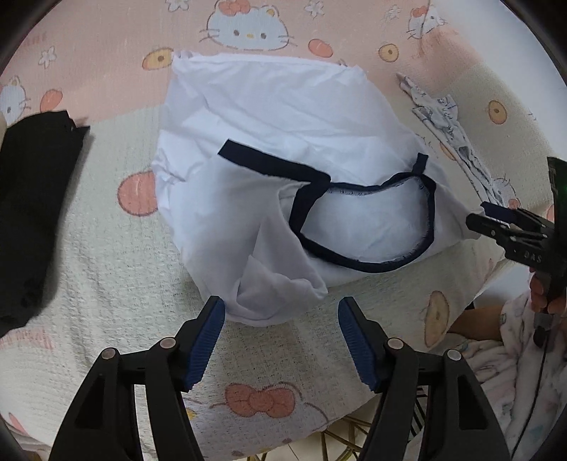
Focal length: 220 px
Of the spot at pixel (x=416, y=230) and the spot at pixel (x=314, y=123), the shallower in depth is the spot at pixel (x=416, y=230).
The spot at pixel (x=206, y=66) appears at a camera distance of 11.6 inches.
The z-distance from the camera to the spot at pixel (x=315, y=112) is 11.1 inches.
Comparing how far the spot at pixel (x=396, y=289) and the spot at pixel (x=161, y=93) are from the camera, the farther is the spot at pixel (x=161, y=93).
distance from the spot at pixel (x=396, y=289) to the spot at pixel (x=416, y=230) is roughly 3.0 inches
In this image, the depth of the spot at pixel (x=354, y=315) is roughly 3.7 inches.
